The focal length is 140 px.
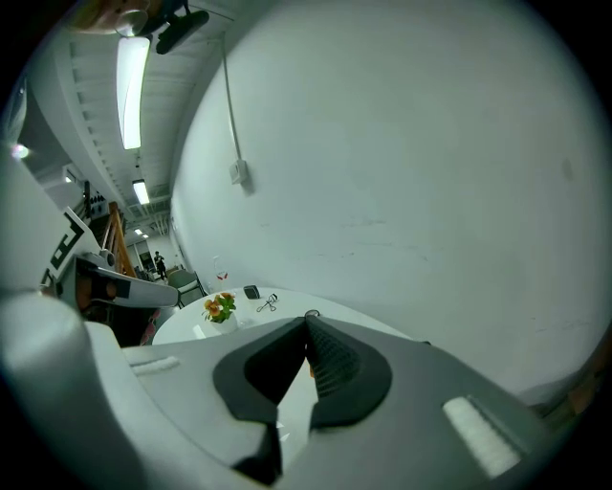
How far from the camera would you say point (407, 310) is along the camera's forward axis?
0.339 meters

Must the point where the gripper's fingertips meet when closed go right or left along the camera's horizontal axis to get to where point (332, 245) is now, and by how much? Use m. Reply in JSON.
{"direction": "right", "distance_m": 0.094}

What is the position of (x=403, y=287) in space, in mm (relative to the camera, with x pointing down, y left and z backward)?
(120, -267, -335)

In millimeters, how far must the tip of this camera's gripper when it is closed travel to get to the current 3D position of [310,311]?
380

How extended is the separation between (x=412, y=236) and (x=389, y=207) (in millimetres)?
89

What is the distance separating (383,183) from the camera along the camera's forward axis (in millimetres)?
298

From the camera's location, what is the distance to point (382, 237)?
1.111 feet

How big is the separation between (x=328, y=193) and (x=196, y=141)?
127.5 centimetres

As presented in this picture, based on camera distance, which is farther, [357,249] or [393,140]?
[357,249]

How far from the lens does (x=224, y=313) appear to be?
0.401 m

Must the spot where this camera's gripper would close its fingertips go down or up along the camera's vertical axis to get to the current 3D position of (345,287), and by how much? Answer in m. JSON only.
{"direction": "down", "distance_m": 0.092}

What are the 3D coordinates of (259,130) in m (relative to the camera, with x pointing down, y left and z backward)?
(-0.439, 0.174, -0.465)

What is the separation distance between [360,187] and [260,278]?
2.220ft

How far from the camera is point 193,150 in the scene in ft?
3.113

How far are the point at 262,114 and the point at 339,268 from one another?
635mm

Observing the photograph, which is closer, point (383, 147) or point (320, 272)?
point (383, 147)

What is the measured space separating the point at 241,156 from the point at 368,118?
1.815 ft

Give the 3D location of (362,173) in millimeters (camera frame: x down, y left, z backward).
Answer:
(-172, -145, -321)

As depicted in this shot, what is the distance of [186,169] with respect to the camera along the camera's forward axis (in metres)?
1.178

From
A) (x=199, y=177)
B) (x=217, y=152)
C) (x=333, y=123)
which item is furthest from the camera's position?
(x=199, y=177)

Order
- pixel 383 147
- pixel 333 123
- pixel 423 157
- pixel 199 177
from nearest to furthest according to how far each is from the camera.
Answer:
1. pixel 423 157
2. pixel 383 147
3. pixel 333 123
4. pixel 199 177

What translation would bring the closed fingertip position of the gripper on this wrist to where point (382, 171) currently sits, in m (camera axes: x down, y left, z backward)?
(-0.220, -0.190, -0.185)

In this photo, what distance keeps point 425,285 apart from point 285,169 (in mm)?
540

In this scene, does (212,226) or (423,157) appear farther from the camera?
(212,226)

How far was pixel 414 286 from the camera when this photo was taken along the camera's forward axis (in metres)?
0.315

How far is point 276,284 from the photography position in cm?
69.7

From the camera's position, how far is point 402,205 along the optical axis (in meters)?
0.289
